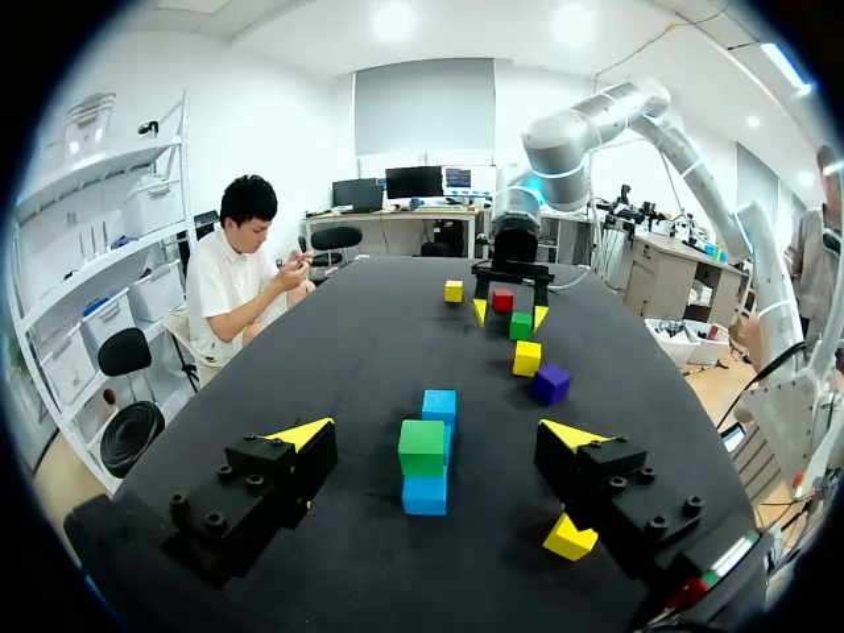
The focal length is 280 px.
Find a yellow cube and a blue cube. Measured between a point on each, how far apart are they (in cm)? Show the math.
Yellow cube: pixel (529, 352), depth ≈ 31.3 cm
Blue cube: pixel (441, 402), depth ≈ 24.8 cm
Gap in the image plane ≈ 11.2 cm
Depth gap = 31.3 − 24.8 = 6.5 cm
Straight-line distance = √(gap in the image plane² + depth gap²) = √(11.2² + 6.5²) = 12.9 cm
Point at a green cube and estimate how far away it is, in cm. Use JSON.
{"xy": [423, 435], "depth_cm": 18.1}
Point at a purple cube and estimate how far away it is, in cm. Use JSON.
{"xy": [551, 381], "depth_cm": 26.5}
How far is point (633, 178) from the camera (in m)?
2.189
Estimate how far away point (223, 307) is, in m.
0.771
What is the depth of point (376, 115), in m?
2.626
